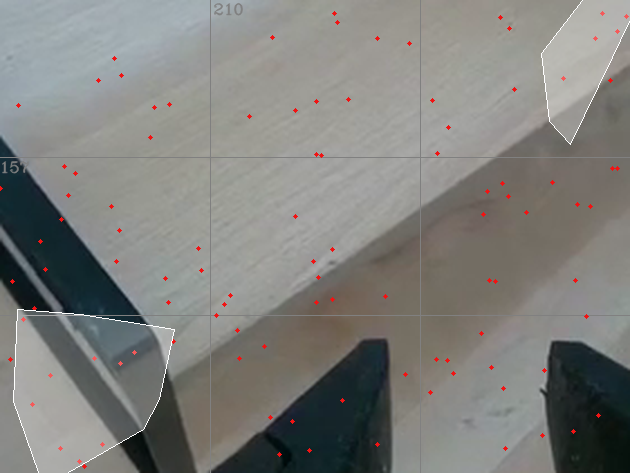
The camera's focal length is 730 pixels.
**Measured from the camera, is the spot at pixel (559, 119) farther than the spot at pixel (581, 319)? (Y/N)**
N

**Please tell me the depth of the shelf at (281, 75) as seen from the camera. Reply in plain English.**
Maybe 25.5 cm.

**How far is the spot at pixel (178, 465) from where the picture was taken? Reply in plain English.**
The spot at pixel (178, 465) sits about 23.1 cm away.

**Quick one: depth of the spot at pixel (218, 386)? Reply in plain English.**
Maybe 34.7 cm.

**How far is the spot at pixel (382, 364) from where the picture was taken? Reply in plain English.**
Maybe 9.7 cm.

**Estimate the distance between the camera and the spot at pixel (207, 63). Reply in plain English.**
It's about 25.5 cm away.

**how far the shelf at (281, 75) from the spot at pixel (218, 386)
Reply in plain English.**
My estimate is 15.9 cm.

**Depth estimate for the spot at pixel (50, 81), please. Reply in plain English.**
About 24.6 cm.

